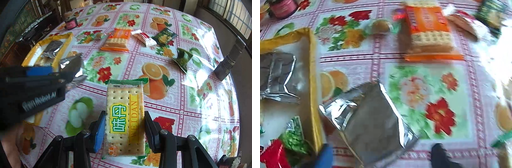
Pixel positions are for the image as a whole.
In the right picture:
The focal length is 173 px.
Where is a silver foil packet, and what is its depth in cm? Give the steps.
Position in the image: (371, 125)
Edge pixels: (347, 90), (392, 163)
Span in pixels = √((392 − 347)² + (163 − 90)²) = 86 px
Actual span ≈ 8.6 cm
Distance = focal length × actual span ÷ span in pixels = 173 × 8.6 ÷ 86 = 17.3 cm
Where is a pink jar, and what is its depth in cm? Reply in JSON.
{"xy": [282, 3], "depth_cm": 25.5}
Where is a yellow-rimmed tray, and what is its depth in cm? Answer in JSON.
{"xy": [313, 75], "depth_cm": 17.6}
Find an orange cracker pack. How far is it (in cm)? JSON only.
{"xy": [427, 30], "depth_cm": 19.9}
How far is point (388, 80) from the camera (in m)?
0.199
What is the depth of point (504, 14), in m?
0.214
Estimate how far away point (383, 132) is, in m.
0.157
